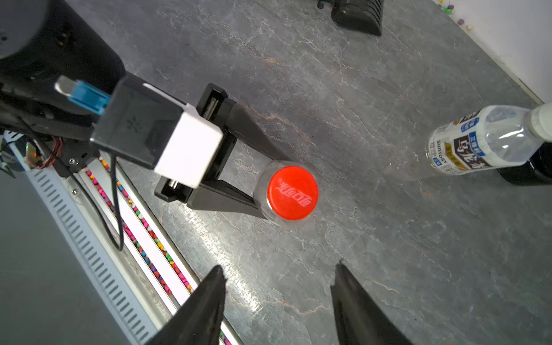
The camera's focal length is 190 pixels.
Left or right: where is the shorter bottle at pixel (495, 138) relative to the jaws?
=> Right
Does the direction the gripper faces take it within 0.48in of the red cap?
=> No
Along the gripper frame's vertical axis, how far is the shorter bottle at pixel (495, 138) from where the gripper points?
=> Up by 1.0in
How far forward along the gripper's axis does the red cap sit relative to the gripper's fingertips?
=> Around 1.1in
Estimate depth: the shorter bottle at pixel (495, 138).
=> Around 7.7in
